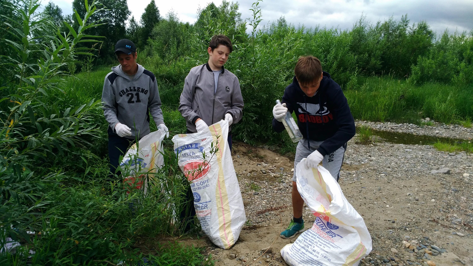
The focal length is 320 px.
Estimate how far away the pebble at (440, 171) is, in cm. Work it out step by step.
Endpoints: (431, 171), (450, 171)
True size ≈ 28.0 cm
Size in the image = 450 - 431 = 19 px
Distance from the camera = focal length * true size / size in the image = 320 * 28.0 / 19 = 471.6 cm
